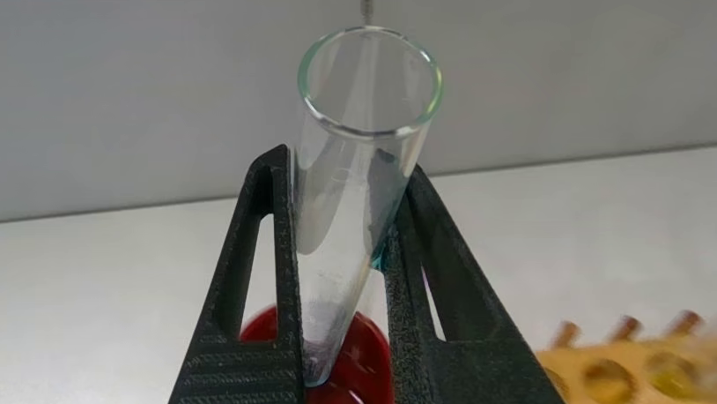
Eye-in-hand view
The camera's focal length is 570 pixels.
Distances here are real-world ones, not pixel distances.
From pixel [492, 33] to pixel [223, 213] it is 236 millimetres.
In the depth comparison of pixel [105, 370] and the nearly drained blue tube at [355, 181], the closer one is the nearly drained blue tube at [355, 181].
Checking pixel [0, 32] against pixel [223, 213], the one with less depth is pixel [0, 32].
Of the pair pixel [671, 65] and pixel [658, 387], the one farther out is pixel [671, 65].
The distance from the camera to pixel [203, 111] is 378 millimetres.
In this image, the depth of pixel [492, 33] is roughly 361 millimetres.
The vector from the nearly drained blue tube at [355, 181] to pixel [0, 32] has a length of 310 millimetres.
